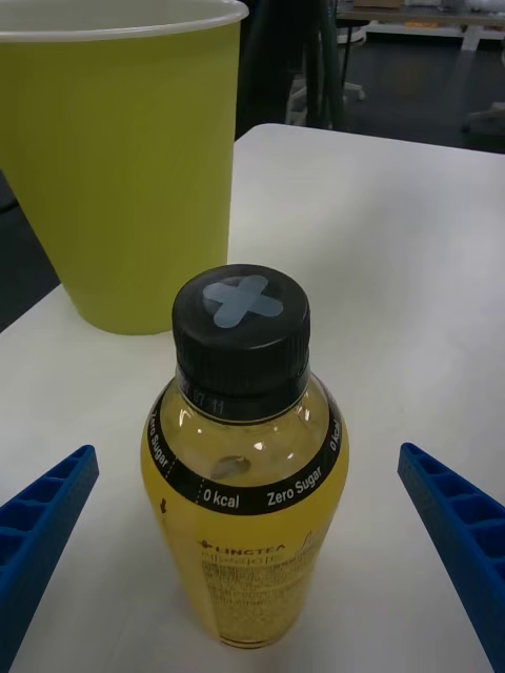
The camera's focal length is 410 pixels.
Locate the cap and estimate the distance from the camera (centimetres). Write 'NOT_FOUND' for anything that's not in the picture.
(243, 304), 8.7 cm
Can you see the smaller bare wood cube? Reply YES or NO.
NO
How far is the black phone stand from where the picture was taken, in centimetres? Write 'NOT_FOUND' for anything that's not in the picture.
NOT_FOUND
